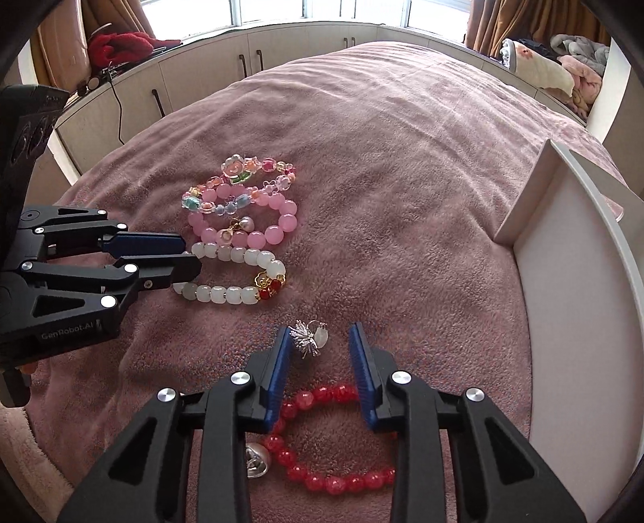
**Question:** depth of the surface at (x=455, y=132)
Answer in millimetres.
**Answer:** The camera is 214 mm from the surface at (x=455, y=132).

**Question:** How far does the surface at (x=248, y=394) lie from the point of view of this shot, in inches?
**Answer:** Around 2.8 in.

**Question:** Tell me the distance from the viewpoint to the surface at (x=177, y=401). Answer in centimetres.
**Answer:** Its depth is about 6.1 cm.

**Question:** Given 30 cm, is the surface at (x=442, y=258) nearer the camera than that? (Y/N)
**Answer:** Y.

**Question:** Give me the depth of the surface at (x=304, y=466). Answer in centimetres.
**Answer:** Estimated at 9.0 cm.

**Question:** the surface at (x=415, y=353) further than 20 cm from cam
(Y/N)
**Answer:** N.

